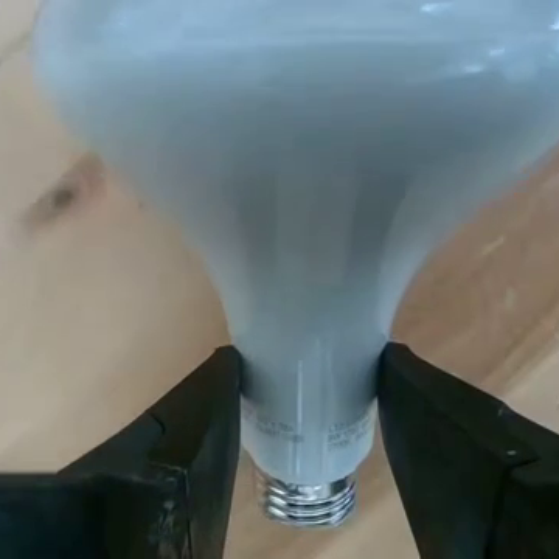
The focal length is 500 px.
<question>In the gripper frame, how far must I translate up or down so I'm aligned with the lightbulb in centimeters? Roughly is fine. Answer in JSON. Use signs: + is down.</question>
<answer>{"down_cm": -5}</answer>
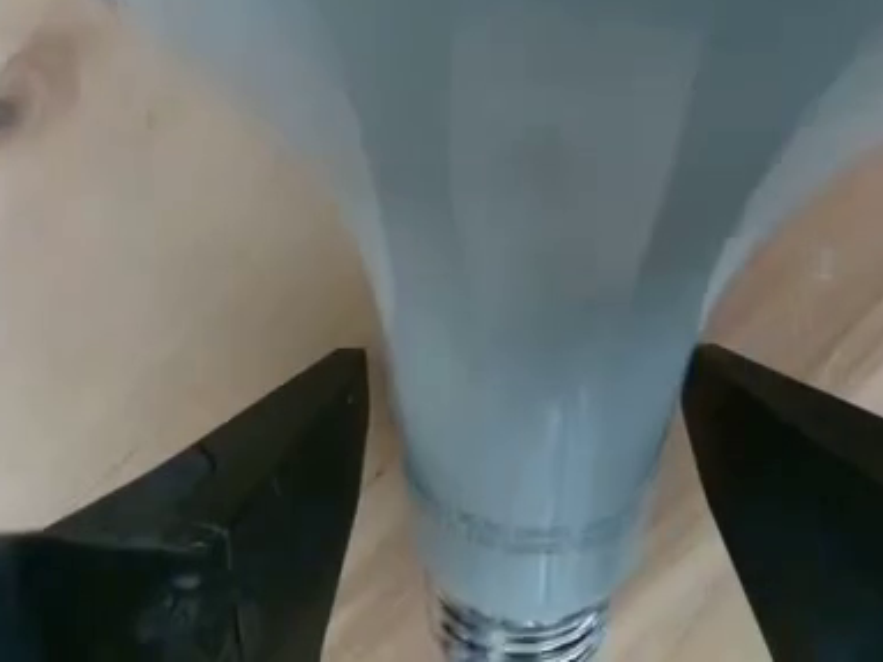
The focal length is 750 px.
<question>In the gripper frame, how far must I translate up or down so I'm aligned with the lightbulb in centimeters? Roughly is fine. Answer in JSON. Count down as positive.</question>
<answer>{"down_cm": -5}</answer>
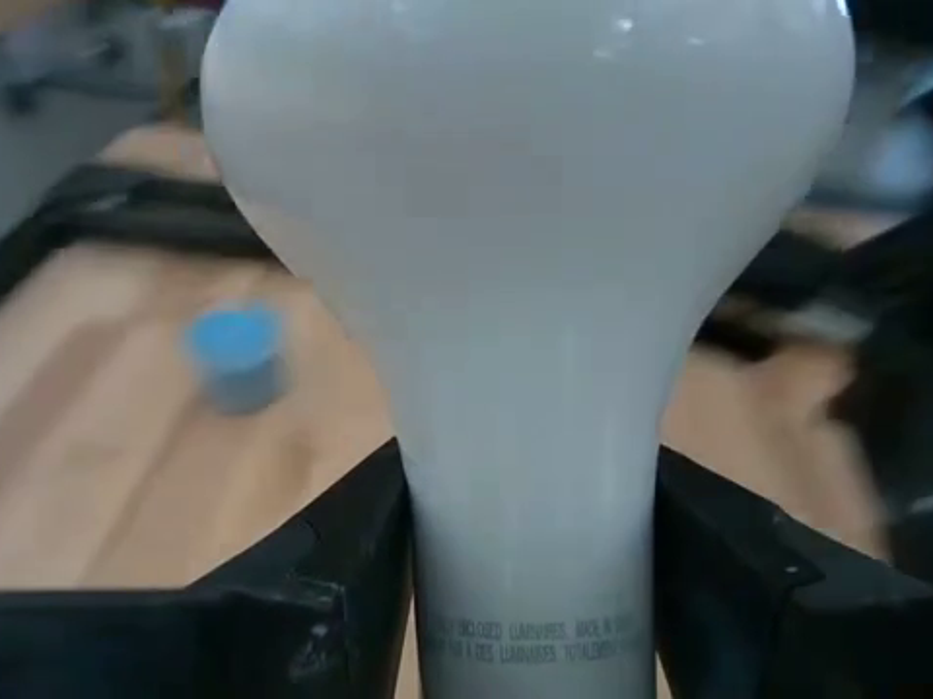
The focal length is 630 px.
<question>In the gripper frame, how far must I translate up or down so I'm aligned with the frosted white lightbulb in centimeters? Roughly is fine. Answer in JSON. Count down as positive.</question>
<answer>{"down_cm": -5}</answer>
